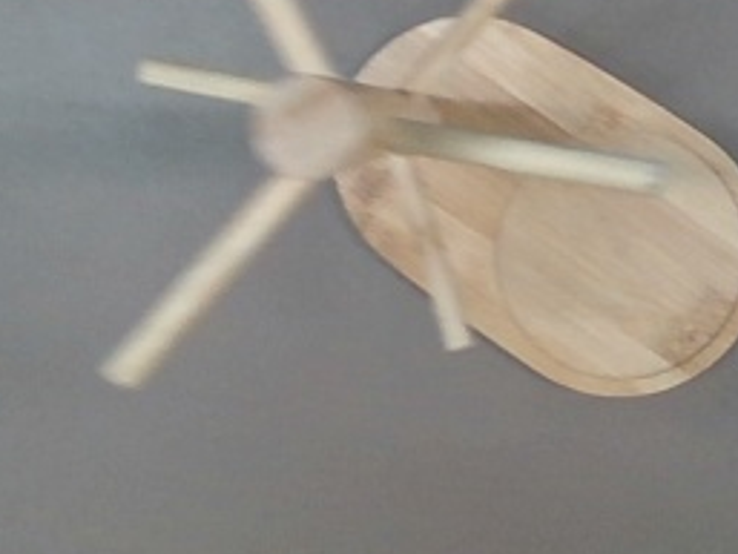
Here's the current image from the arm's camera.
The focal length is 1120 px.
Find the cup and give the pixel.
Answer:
Not in the image
Is there a rack in view? Answer yes or no.
Answer:
Yes
